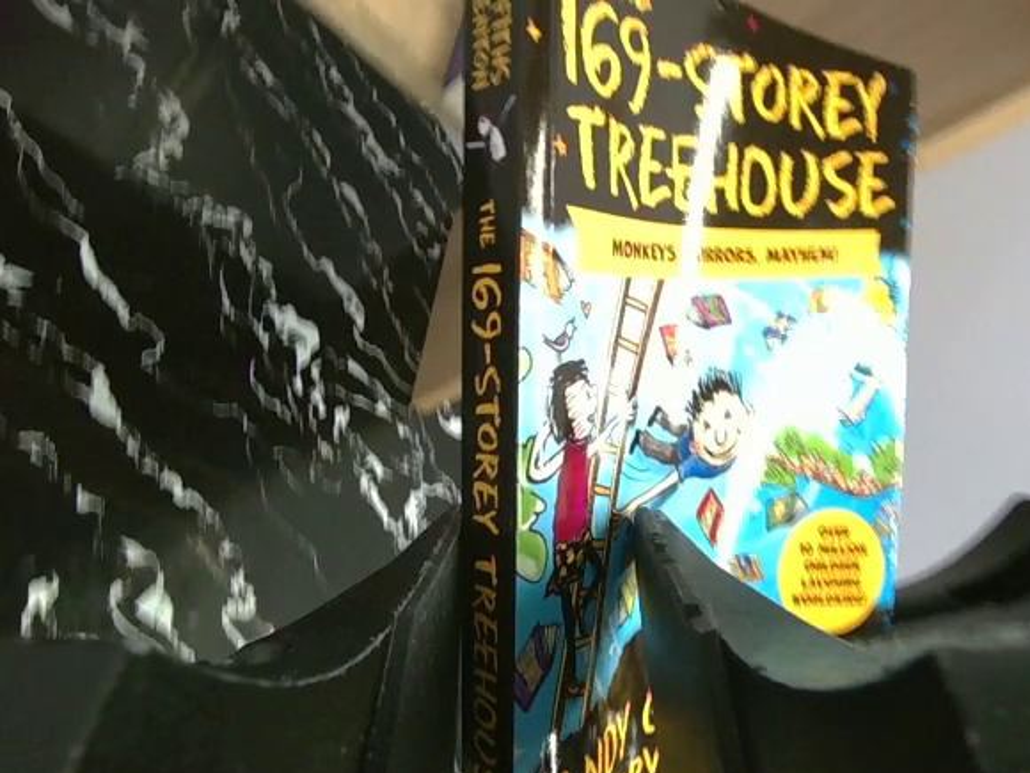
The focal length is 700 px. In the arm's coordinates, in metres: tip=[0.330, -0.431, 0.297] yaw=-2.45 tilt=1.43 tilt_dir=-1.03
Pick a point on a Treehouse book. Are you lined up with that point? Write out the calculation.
Treehouse book: pixel (684, 338)
Where the gripper would land if lowered vertically: (562, 522)
Offset right in the image ~ 0.004 m
Offset up in the image ~ 0.036 m
Image right, in the arm's axes = (cos(yaw), sin(yaw)) = (cos(-2.45), sin(-2.45)) = (-0.770, -0.638)
Image up, in the arm's axes = (-sin(yaw), cos(yaw)) = (0.638, -0.770)
Move = offset right * image right + offset up * image up = 0.004 * (-0.770, -0.638) + 0.036 * (0.638, -0.770) = (0.020, -0.030) m
Goal = tip + move = (0.330, -0.431) + (0.020, -0.030) = (0.350, -0.461) m
Distance to move = sqrt(0.020**2 + (-0.030)**2) = 0.036 m
Lined up (within 0.02 m)? 0.036 >= 0.02, so no
